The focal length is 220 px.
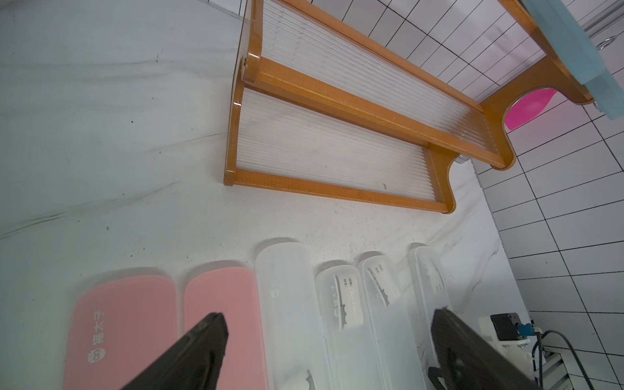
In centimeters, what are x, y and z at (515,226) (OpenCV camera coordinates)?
(57.3, 8.6, 64.3)

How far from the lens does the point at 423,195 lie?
1.685 ft

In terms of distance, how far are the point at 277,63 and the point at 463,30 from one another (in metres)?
0.564

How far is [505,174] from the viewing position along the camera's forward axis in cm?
67.3

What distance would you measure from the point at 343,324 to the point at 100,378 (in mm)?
260

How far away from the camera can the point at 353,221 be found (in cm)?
39.3

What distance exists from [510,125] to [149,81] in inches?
34.62

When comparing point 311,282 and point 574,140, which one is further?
point 574,140

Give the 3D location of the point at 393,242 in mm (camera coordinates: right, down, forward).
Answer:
(141, 85, 426)

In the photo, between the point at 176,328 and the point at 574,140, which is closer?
the point at 176,328

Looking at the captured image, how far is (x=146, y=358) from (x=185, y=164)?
0.653ft

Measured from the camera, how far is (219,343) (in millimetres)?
93

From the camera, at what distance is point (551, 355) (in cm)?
55.9

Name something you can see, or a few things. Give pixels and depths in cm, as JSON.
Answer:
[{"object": "wooden shelf", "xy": [337, 188], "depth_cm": 37.2}]

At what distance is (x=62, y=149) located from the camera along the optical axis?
231 millimetres

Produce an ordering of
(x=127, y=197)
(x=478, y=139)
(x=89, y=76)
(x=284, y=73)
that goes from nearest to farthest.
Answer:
(x=284, y=73) → (x=127, y=197) → (x=89, y=76) → (x=478, y=139)

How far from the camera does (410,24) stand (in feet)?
1.664

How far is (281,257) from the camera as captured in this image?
0.294m
